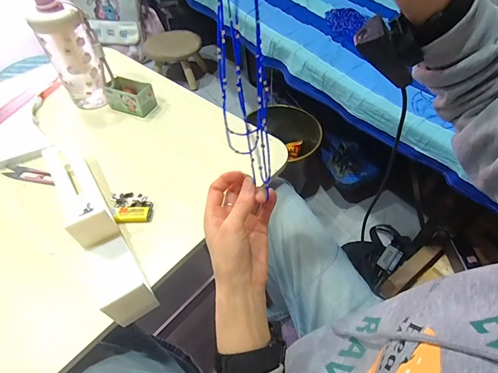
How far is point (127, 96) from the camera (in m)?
0.585
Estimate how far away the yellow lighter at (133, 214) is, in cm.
46.6
